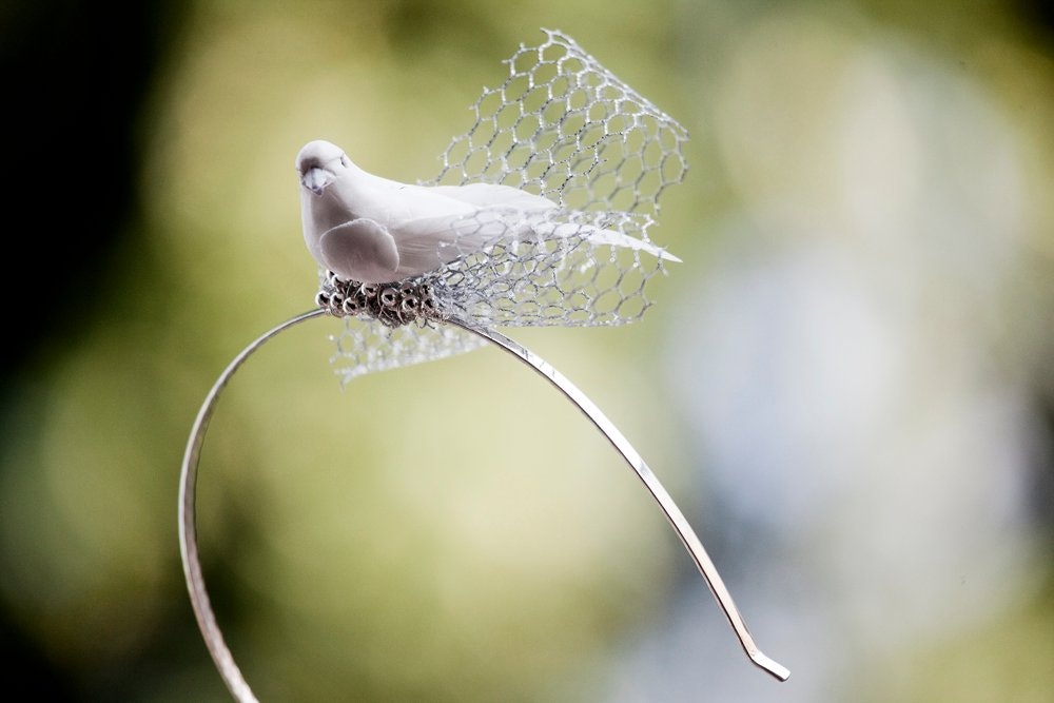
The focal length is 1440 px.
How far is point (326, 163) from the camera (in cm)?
30.0
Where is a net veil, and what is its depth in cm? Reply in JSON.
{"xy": [533, 235], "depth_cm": 30.3}
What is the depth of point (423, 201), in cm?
30.5
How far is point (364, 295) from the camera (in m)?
0.31
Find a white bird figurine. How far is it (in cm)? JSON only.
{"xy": [416, 219], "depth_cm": 30.1}
